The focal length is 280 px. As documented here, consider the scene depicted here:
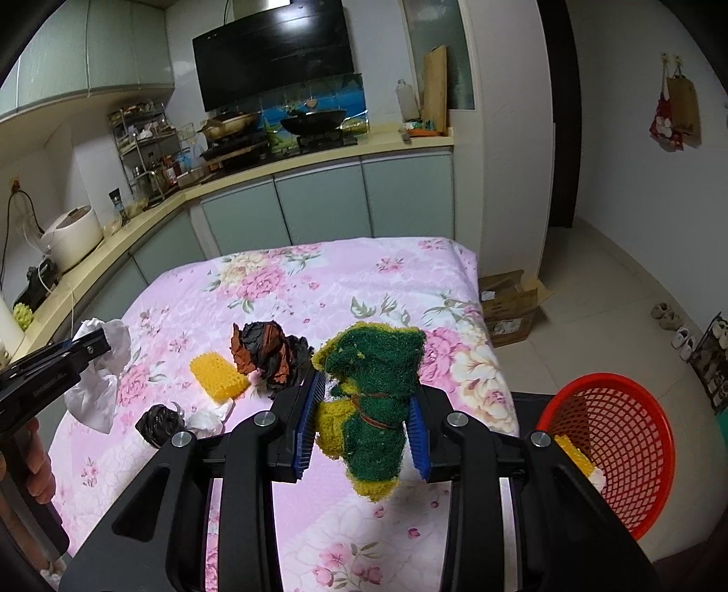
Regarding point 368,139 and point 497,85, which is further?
point 368,139

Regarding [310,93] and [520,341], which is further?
[310,93]

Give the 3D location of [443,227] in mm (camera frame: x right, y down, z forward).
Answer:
(376, -328, 1213)

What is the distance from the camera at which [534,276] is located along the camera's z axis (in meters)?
1.066

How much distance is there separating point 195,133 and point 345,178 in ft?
3.551

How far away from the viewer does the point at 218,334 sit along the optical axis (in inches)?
14.12

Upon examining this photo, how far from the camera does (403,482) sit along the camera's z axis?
18.3 centimetres

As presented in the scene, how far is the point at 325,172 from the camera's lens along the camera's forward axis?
3.382 ft

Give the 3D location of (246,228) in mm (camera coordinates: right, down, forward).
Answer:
(-507, -312, 1143)

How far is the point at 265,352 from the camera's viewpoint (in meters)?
0.259

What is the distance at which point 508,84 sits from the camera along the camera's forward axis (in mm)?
601

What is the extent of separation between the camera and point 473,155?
834 millimetres

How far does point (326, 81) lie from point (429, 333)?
1546 millimetres

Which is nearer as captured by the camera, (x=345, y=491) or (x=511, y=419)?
(x=345, y=491)

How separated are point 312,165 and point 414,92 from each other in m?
0.795

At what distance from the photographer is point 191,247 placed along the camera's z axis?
3.557ft

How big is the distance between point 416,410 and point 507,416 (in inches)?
7.35
